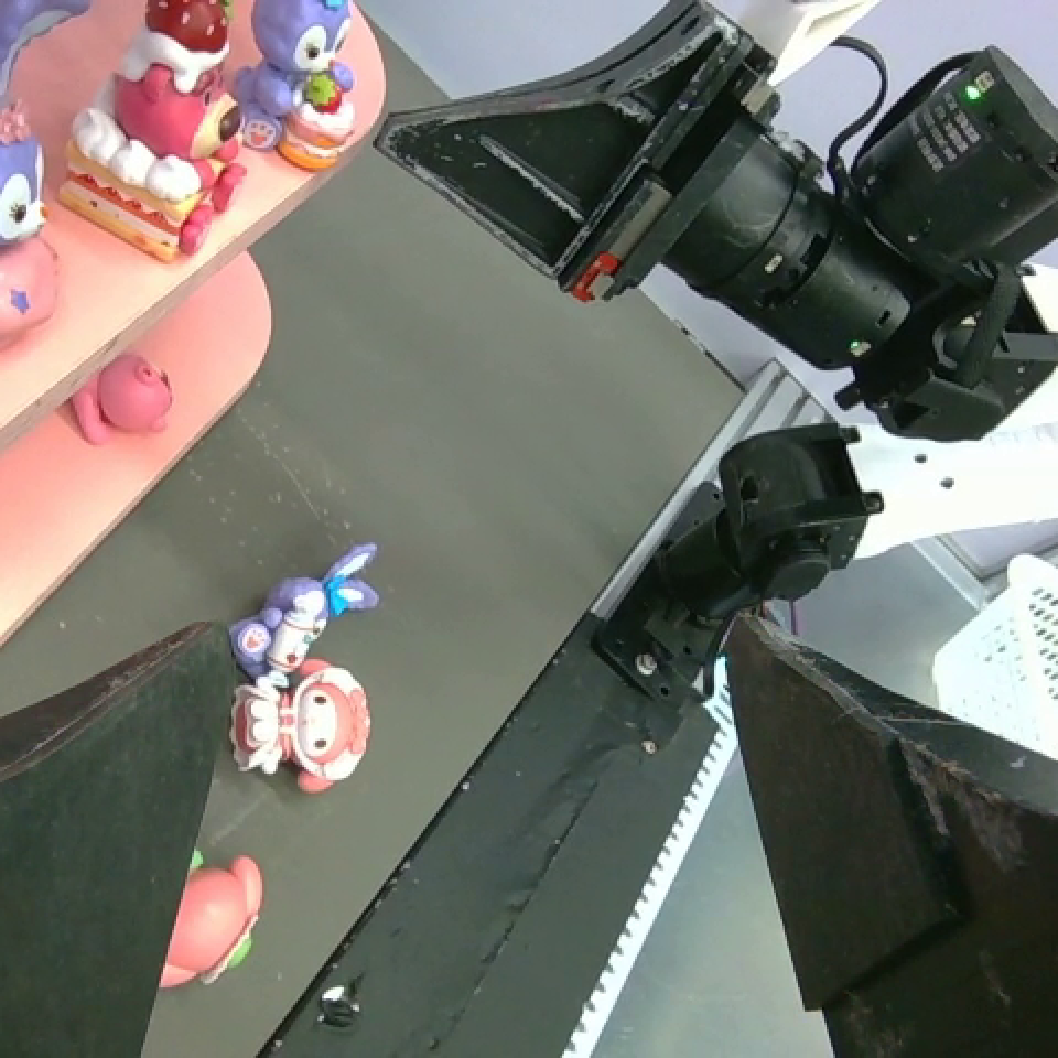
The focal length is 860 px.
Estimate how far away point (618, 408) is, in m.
0.661
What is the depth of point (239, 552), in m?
0.451
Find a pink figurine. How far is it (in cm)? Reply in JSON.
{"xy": [128, 395], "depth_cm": 39.5}
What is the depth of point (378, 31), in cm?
76.1
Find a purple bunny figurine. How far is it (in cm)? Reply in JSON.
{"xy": [298, 34], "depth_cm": 28.1}
